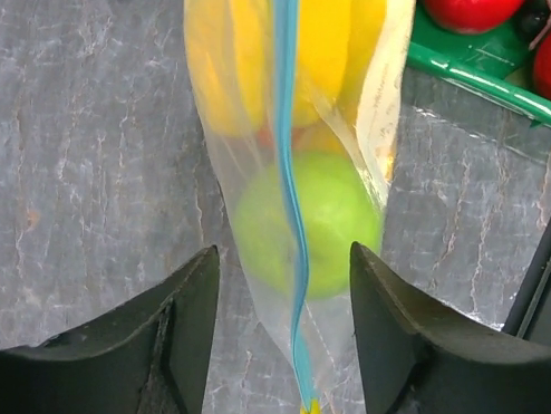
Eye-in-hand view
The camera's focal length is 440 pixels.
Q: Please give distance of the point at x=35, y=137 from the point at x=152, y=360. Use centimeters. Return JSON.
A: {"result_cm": 42.4}
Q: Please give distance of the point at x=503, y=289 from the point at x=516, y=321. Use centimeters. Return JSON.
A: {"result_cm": 2.9}
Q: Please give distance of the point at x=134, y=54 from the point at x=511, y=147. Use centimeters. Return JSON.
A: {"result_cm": 34.4}
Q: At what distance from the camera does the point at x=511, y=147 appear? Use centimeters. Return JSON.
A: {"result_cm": 34.9}
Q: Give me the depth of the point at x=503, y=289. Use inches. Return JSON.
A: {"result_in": 13.9}
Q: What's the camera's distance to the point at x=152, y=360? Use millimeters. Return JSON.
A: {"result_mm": 77}
